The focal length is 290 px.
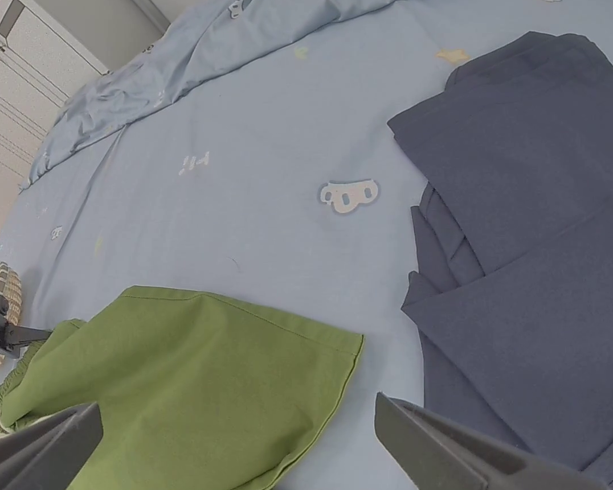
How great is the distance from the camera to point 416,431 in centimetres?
7.1

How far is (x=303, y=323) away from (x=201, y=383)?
0.09 meters

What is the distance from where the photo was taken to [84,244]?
1.309 feet

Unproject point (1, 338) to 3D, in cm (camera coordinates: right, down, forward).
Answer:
(-43.3, 13.6, 26.7)

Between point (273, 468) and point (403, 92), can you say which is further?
point (403, 92)

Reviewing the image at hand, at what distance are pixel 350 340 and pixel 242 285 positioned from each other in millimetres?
107

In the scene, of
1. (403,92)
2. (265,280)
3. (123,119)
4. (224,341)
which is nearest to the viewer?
(224,341)

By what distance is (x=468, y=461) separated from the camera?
5.5 cm

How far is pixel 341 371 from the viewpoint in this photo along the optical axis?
0.18m

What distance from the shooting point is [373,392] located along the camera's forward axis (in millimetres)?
177

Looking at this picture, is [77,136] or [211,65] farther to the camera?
[77,136]

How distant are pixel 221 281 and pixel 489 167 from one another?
240 mm

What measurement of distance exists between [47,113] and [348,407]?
1.87m

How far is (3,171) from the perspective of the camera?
1.46m

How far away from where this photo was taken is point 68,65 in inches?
35.62

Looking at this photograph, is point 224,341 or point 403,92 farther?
point 403,92

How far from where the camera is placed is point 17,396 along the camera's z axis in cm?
20.2

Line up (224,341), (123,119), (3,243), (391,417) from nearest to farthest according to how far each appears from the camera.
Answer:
(391,417) → (224,341) → (123,119) → (3,243)

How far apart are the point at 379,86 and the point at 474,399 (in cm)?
29.9

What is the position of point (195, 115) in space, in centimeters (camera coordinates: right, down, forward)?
(-17.2, -21.5, 43.9)

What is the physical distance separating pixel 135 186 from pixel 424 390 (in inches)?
17.90

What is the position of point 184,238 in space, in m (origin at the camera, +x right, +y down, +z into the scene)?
(-0.133, -0.008, 0.307)

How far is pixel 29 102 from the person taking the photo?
1024 mm
